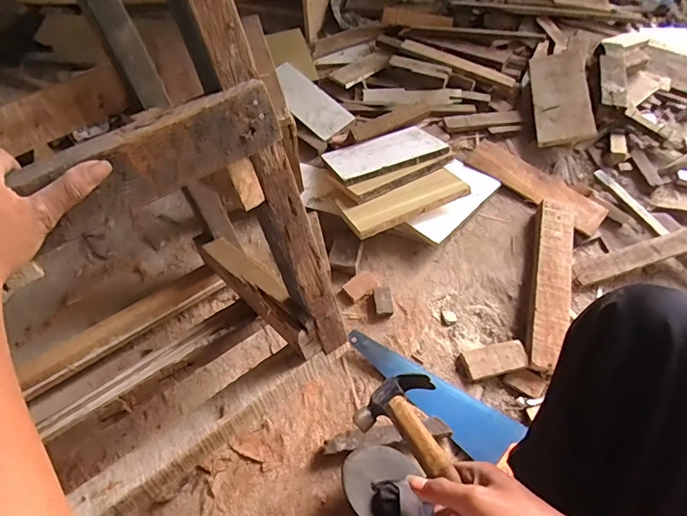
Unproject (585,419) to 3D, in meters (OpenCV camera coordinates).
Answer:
(0.244, 0.162, 0.456)

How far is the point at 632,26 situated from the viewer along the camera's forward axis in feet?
4.459

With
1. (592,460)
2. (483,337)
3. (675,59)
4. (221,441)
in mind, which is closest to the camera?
(592,460)

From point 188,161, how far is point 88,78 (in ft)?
1.369

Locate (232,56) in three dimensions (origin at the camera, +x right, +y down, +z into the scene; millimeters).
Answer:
(-97, -175, 394)

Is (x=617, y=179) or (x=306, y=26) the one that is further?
(x=306, y=26)

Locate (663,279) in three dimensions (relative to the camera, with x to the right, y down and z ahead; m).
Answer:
(0.648, 0.044, 0.916)

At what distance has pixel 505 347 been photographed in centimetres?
79.8

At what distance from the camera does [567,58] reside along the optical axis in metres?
1.179

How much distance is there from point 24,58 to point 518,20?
144.8cm

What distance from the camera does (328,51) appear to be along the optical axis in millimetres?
1299

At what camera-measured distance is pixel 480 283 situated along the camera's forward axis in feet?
2.898

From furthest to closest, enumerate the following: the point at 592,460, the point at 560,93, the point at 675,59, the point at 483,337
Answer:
1. the point at 675,59
2. the point at 560,93
3. the point at 483,337
4. the point at 592,460

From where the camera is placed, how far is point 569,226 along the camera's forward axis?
90.8 centimetres

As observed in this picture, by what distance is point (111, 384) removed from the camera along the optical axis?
65.3 centimetres

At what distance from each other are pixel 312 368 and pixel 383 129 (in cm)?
68.2

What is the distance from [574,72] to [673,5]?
0.678 m

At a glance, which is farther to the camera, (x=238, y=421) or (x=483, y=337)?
(x=483, y=337)

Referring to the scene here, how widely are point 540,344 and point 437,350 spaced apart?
0.181 meters

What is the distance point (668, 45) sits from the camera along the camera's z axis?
1.361m

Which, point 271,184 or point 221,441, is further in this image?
point 221,441

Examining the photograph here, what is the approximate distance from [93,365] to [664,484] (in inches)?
32.16

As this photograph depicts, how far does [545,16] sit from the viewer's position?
4.356 ft
